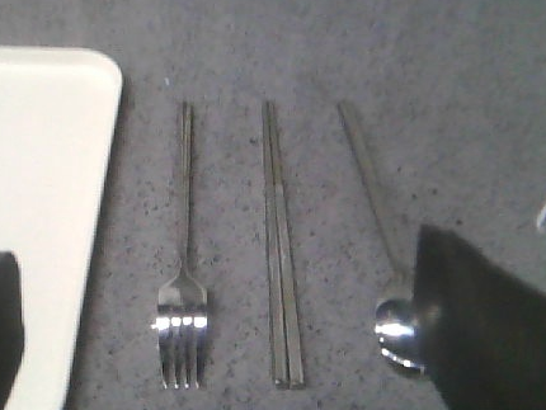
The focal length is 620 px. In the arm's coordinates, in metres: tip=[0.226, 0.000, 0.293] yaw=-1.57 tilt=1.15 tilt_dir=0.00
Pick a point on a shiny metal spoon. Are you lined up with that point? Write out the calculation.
Shiny metal spoon: at (396, 326)
Where the gripper would land if lowered straight down: below the picture
Gap right in the picture: about 0.081 m
Gap up in the picture: about 0.087 m
Picture right, in the arm's axes = (cos(yaw), sin(yaw)) = (cos(-1.57), sin(-1.57)) = (0.001, -1.000)
Picture up, in the arm's axes = (-sin(yaw), cos(yaw)) = (1.000, 0.001)
Move = gap right * picture right + gap up * picture up = 0.081 * (0.001, -1.000) + 0.087 * (1.000, 0.001) = (0.087, -0.081) m
New position = tip + move = (0.226, 0.000) + (0.087, -0.081) = (0.313, -0.081) m
Length of the move = sqrt(0.087^2 + (-0.081)^2) = 0.119 m
Lined up (within 0.02 m)? 0.119 >= 0.02, so no
